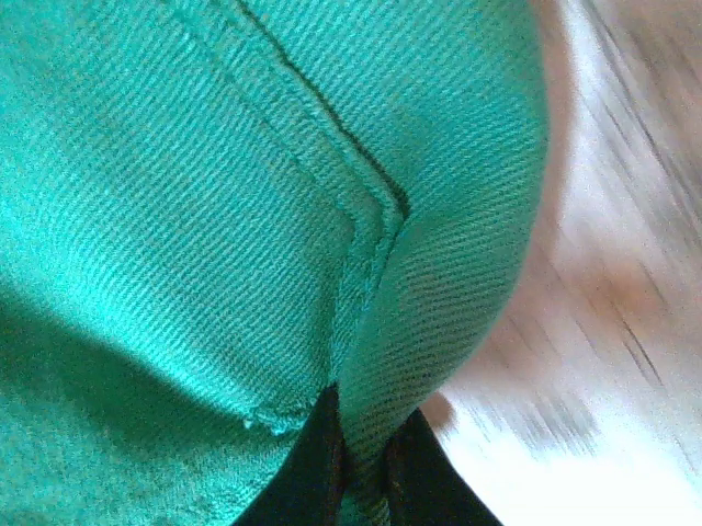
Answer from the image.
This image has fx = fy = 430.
1. Which lies at a shorter distance from the camera: pixel [654, 236] or pixel [504, 492]?
Pixel [654, 236] is the nearer one.
2. Find the depth of pixel [650, 340]. (in centimetres)
Pixel [650, 340] sits about 8.9 cm away.
3. Say the depth of pixel [257, 329]. (in centimetres)
About 10.4 cm from the camera.
4. Estimate how far pixel [650, 340] lies from pixel [680, 309] in the physical scene. (in centimetres)
I get 0.8 cm.
5. Which one is more in the foreground, pixel [547, 31] or pixel [285, 255]?
That's pixel [547, 31].
